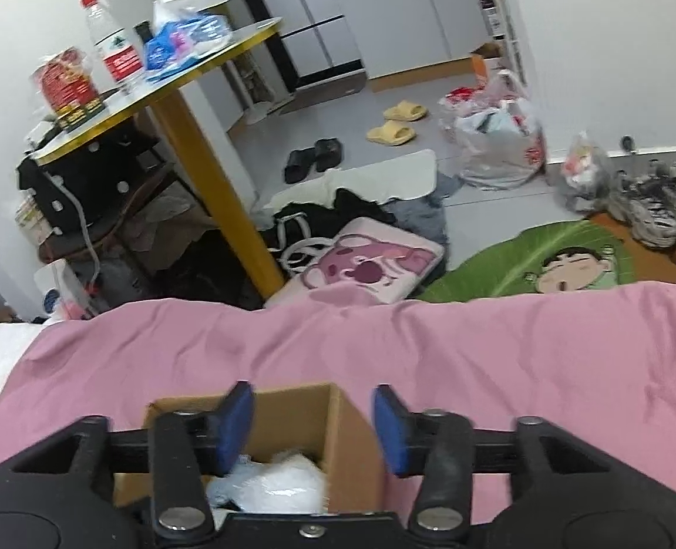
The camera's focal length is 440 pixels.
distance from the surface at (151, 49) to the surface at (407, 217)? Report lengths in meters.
approximately 0.869 m
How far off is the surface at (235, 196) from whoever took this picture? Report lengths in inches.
approximately 37.2 in
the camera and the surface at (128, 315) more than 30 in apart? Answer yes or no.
no
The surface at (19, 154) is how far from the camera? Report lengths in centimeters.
approximately 113.0 cm
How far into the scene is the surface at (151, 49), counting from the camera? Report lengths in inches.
approximately 23.6 in
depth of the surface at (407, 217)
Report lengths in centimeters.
approximately 127.7 cm
